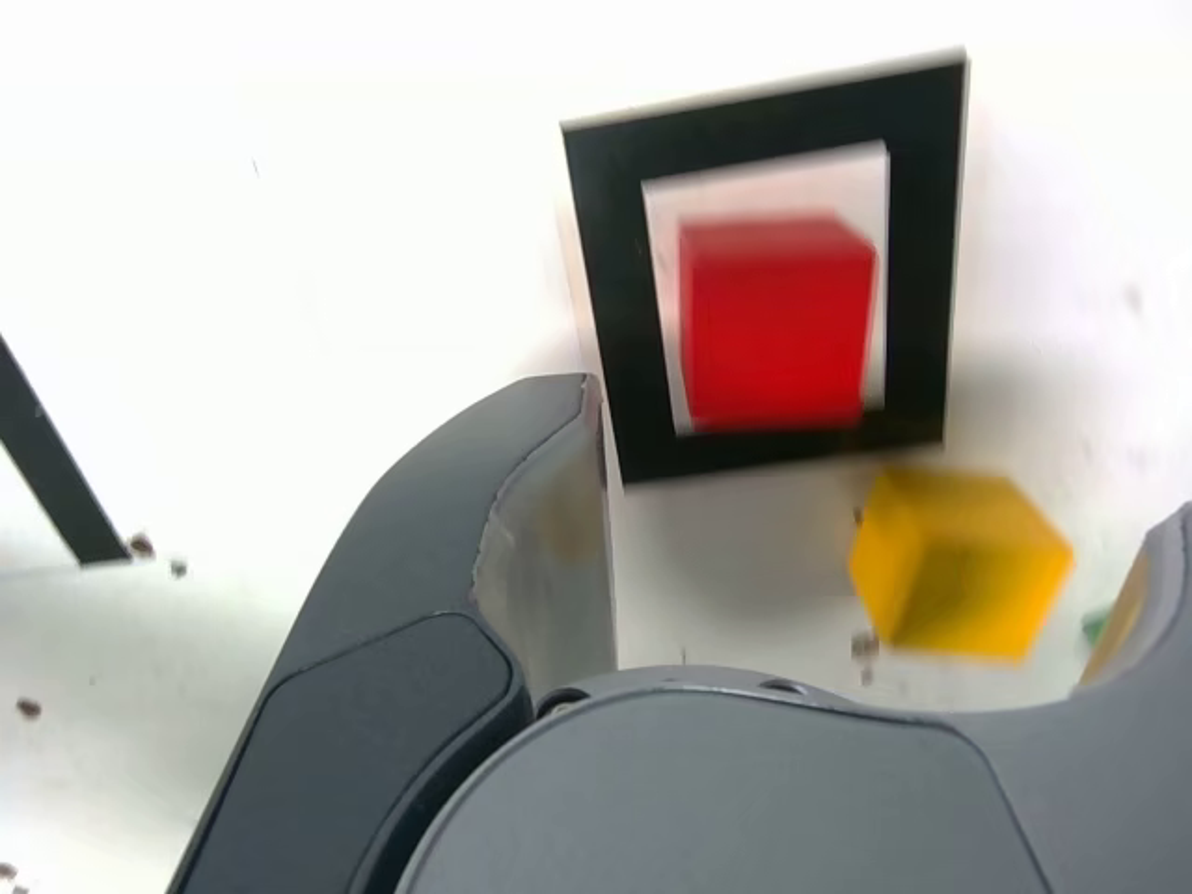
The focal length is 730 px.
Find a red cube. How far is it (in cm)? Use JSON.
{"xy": [775, 293], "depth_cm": 15.5}
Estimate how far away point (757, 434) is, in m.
0.217
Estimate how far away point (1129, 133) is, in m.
0.176
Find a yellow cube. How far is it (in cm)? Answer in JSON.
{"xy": [958, 567], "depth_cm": 19.4}
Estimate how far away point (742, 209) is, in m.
0.187
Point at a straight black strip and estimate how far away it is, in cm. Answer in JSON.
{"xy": [30, 438], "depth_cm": 22.4}
